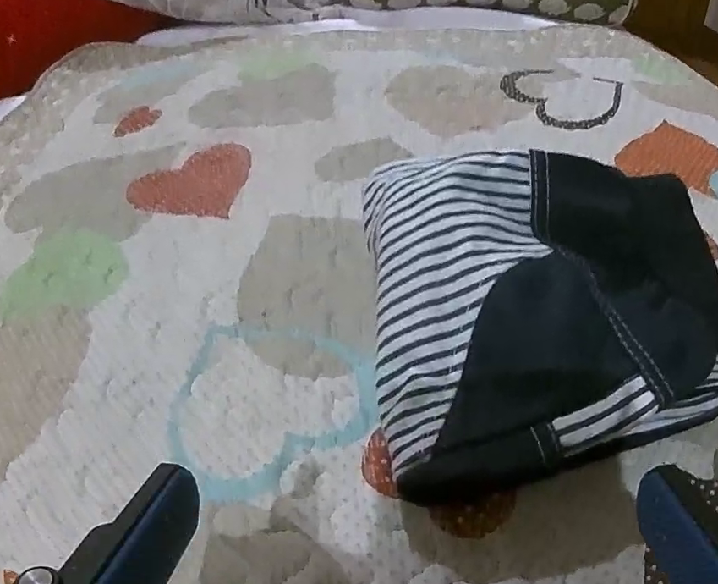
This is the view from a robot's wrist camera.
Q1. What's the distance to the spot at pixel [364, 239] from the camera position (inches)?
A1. The spot at pixel [364, 239] sits about 11.2 inches away.

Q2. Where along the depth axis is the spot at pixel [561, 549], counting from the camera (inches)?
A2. About 6.3 inches.

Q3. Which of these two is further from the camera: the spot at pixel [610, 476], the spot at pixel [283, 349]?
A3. The spot at pixel [283, 349] is the farther one.

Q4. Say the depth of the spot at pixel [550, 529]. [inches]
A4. The camera is 6.6 inches from the spot at pixel [550, 529].

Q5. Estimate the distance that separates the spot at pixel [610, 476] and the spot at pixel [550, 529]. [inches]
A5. Approximately 1.4 inches.

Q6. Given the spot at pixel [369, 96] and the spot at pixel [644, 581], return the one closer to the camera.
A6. The spot at pixel [644, 581] is closer to the camera.

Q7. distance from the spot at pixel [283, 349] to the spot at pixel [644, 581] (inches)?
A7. Close to 7.1 inches.

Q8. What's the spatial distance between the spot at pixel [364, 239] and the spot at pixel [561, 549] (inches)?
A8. 7.3 inches or so.

